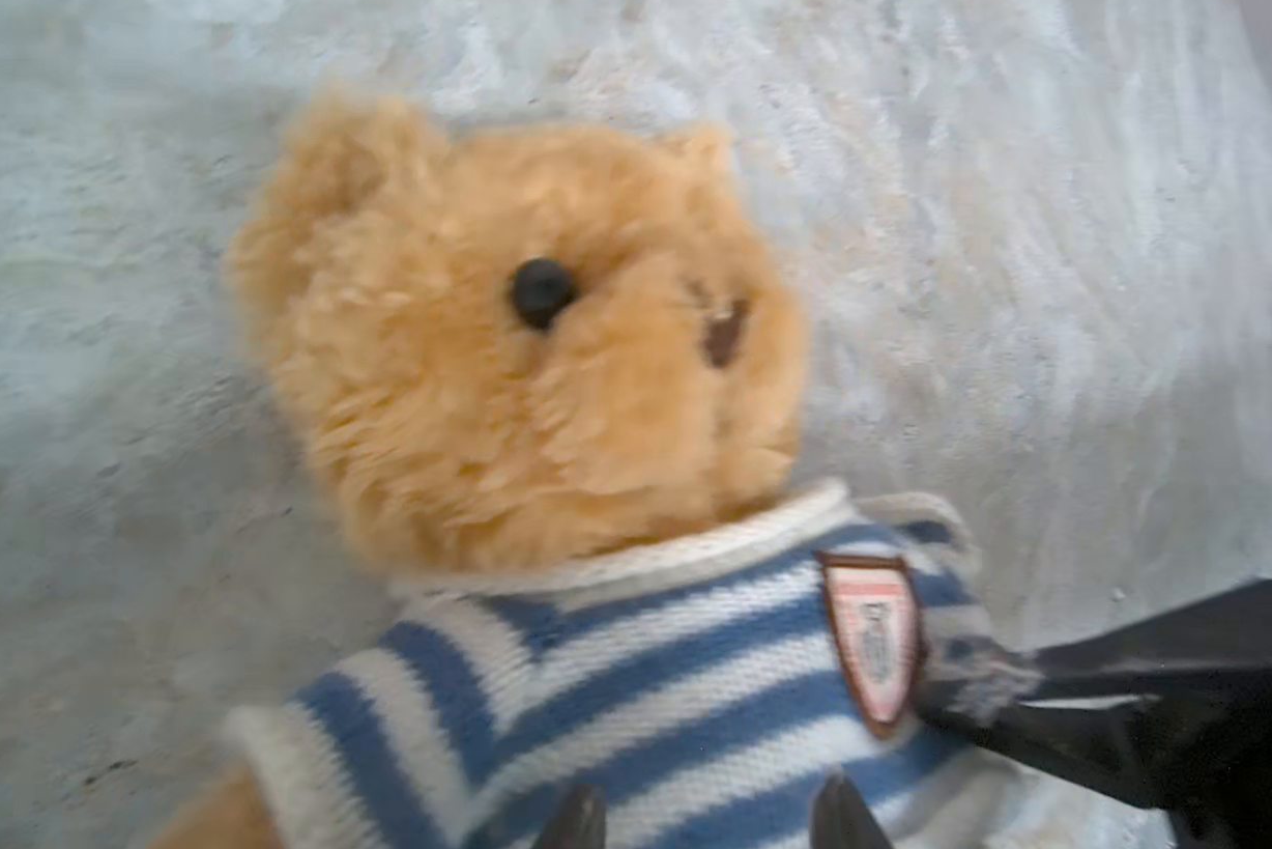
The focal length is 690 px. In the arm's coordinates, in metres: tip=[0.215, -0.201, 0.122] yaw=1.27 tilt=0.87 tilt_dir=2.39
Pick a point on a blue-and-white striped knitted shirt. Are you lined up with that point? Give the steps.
Blue-and-white striped knitted shirt: pixel (641, 673)
Going straight down, the gripper lands at: (620, 784)
Gap right in the picture ≈ 0.004 m
Gap up in the picture ≈ 0.016 m
Picture right, in the arm's axes = (cos(yaw), sin(yaw)) = (cos(1.27), sin(1.27)) = (0.296, 0.955)
Picture up, in the arm's axes = (-sin(yaw), cos(yaw)) = (-0.955, 0.296)
Move = gap right × picture right + gap up × picture up = 0.004 × (0.296, 0.955) + 0.016 × (-0.955, 0.296) = (-0.014, 0.009) m
Target = tip + move = (0.215, -0.201) + (-0.014, 0.009) = (0.201, -0.192) m
Length of the move = √((-0.014)² + 0.009²) = 0.017 m
Lined up (within 0.02 m)? 0.017 < 0.02, so yes
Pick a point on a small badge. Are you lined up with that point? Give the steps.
Small badge: pixel (869, 595)
Going straight down, the gripper lands at: (620, 784)
Gap right in the picture ≈ 0.058 m
Gap up in the picture ≈ 0.030 m
Picture right, in the arm's axes = (cos(yaw), sin(yaw)) = (cos(1.27), sin(1.27)) = (0.296, 0.955)
Picture up, in the arm's axes = (-sin(yaw), cos(yaw)) = (-0.955, 0.296)
Move = gap right × picture right + gap up × picture up = 0.058 × (0.296, 0.955) + 0.030 × (-0.955, 0.296) = (-0.011, 0.064) m
Target = tip + move = (0.215, -0.201) + (-0.011, 0.064) = (0.204, -0.137) m
Length of the move = √((-0.011)² + 0.064²) = 0.065 m
Lined up (within 0.02 m)? 0.065 ≥ 0.02, so no
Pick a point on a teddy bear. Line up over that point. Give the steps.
Teddy bear: pixel (524, 314)
Going straight down, the gripper lands at: (620, 784)
Gap right in the picture ≈ -0.022 m
Gap up in the picture ≈ 0.077 m
Picture right, in the arm's axes = (cos(yaw), sin(yaw)) = (cos(1.27), sin(1.27)) = (0.296, 0.955)
Picture up, in the arm's axes = (-sin(yaw), cos(yaw)) = (-0.955, 0.296)
Move = gap right × picture right + gap up × picture up = -0.022 × (0.296, 0.955) + 0.077 × (-0.955, 0.296) = (-0.080, 0.002) m
Target = tip + move = (0.215, -0.201) + (-0.080, 0.002) = (0.135, -0.199) m
Length of the move = √((-0.080)² + 0.002²) = 0.080 m
Already lined up (within 0.02 m)? 0.080 ≥ 0.02, so no
